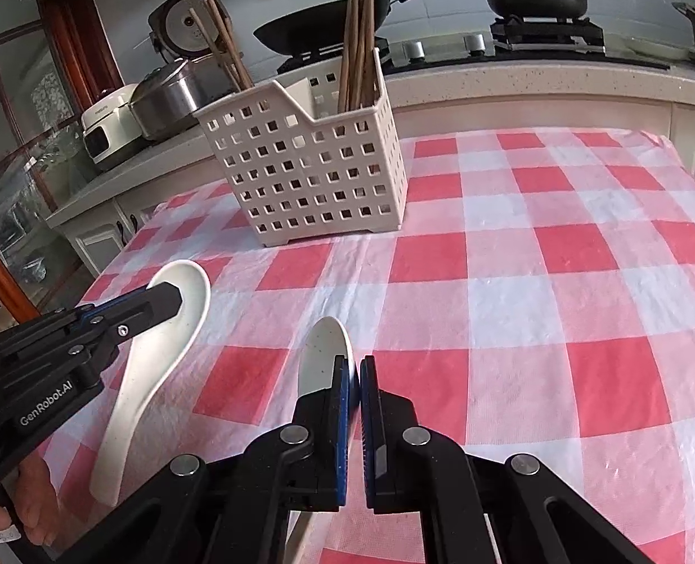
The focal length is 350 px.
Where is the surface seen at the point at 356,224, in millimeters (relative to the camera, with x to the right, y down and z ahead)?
(8, -50, 296)

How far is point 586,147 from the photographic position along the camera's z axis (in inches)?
12.90

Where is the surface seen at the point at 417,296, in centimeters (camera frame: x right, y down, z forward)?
(4.7, 1.0, 22.7)

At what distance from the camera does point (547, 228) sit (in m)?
0.241

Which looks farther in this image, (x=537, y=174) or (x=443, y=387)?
(x=537, y=174)

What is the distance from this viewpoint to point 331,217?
0.987 ft

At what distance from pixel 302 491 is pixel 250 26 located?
1.211 meters

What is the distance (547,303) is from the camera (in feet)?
0.620

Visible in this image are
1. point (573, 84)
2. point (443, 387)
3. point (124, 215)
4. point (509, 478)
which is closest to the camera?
point (509, 478)

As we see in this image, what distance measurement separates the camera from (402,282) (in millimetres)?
242

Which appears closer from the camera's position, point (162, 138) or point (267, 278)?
point (267, 278)

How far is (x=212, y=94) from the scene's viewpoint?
0.768m

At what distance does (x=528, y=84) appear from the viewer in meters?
0.353

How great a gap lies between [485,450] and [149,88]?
950mm

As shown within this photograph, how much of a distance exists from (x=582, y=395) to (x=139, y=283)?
448mm

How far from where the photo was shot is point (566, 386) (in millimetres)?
146

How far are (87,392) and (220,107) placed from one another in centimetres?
23.1

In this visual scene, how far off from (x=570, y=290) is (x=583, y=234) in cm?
6.7

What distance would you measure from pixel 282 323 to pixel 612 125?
0.512m

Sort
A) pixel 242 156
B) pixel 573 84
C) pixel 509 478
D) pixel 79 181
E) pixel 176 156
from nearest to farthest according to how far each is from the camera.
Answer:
pixel 509 478 < pixel 242 156 < pixel 573 84 < pixel 176 156 < pixel 79 181

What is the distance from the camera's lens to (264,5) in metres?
0.805

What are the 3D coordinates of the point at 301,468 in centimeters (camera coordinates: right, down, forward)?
(-1.1, 4.3, 7.2)

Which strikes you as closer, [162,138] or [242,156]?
[242,156]
